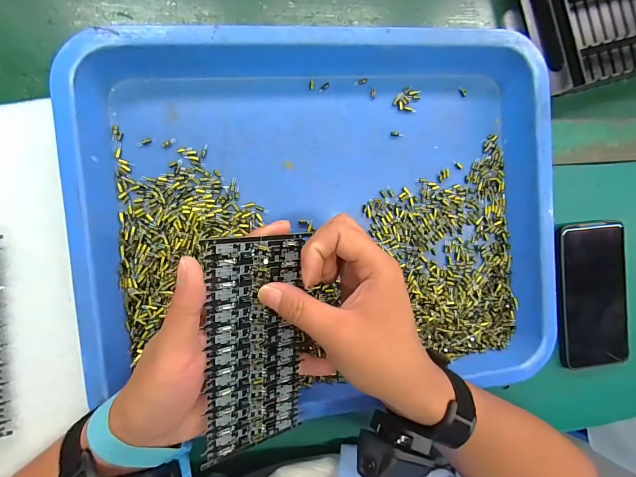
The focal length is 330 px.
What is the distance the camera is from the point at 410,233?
339mm

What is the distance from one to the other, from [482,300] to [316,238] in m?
0.231

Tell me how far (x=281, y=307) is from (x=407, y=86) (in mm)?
254

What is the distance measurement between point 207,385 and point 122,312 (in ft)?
0.406

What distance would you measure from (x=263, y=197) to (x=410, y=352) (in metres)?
0.186

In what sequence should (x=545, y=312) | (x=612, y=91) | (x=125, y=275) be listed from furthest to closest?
(x=612, y=91) → (x=545, y=312) → (x=125, y=275)

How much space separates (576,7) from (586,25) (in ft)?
0.077

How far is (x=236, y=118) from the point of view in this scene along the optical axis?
0.311m

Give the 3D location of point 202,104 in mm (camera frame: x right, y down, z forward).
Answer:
(-106, -123, 306)

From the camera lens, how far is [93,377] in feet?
0.886

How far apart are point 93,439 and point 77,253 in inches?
5.34

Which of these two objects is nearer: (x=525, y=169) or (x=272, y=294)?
(x=272, y=294)

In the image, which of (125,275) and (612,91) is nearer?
(125,275)

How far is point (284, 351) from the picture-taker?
26.4 cm

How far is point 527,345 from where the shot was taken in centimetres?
34.4

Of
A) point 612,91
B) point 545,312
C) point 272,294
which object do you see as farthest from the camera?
point 612,91

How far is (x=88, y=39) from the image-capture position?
262 mm

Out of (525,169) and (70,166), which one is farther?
(525,169)

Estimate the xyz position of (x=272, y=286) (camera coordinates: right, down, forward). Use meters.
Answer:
(-0.032, 0.033, 0.234)

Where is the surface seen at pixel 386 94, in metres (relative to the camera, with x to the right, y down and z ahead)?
(0.069, -0.144, 0.333)

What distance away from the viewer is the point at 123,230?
0.983 ft

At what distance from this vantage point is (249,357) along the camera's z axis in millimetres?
245

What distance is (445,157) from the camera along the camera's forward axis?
0.344 metres
